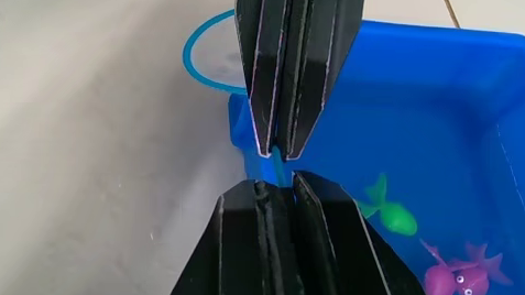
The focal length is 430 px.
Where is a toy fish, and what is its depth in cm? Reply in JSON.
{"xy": [395, 216], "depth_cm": 24.5}
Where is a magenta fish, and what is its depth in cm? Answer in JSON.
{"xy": [468, 279], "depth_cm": 23.5}
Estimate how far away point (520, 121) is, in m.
0.264
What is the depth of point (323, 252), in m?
0.066
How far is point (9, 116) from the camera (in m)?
0.261
